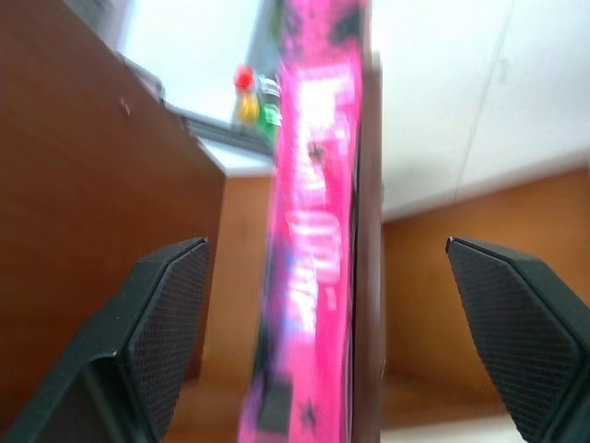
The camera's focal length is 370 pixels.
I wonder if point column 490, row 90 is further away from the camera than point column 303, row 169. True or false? true
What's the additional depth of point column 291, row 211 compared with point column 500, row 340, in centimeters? 2.7 cm
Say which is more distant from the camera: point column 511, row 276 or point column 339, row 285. point column 339, row 285
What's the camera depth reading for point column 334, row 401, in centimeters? 8.9 cm
